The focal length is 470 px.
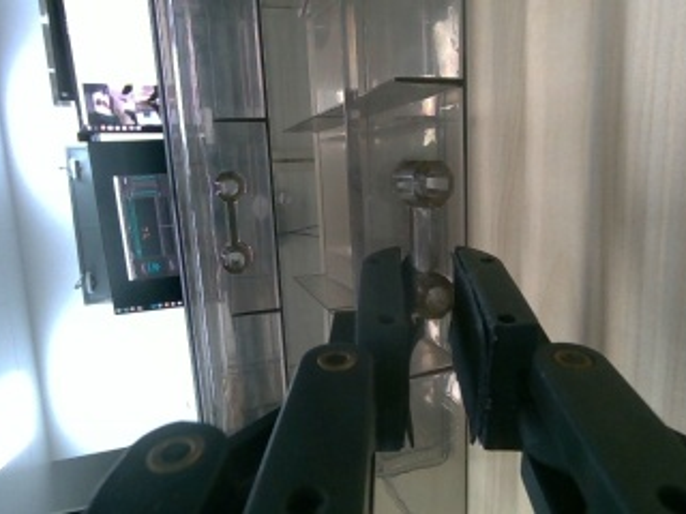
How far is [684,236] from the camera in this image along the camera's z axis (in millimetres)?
89

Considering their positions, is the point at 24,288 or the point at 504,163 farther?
the point at 24,288

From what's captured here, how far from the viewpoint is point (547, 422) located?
0.207 feet

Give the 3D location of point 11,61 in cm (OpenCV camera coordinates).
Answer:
(-220.9, -131.8, 328.7)

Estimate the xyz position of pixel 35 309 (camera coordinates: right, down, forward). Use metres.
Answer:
(-2.159, 0.371, 3.449)

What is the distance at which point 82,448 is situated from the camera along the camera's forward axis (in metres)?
3.614

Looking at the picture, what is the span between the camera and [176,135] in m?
0.165

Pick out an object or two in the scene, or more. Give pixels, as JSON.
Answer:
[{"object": "drawer handle", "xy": [423, 245]}]

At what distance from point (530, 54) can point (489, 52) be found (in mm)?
22

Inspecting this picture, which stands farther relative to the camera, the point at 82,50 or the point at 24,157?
the point at 24,157

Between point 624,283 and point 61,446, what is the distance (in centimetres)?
430.5

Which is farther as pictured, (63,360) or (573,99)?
(63,360)

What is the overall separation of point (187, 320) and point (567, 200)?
137 millimetres

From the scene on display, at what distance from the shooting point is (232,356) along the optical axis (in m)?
0.182

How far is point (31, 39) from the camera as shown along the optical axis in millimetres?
3304

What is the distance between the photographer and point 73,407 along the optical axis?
140.16 inches

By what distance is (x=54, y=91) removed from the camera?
337.1 centimetres

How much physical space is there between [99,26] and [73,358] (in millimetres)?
2799
